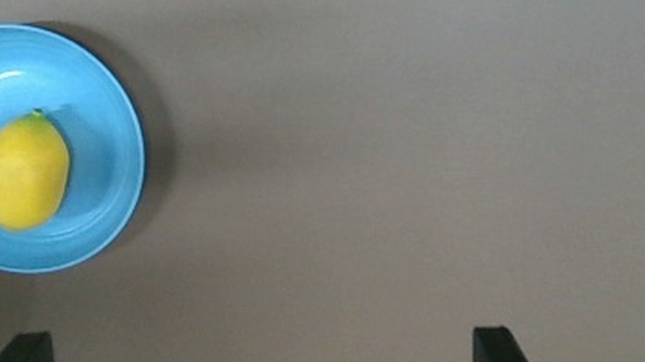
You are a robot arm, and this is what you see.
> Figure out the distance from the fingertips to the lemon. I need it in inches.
15 in
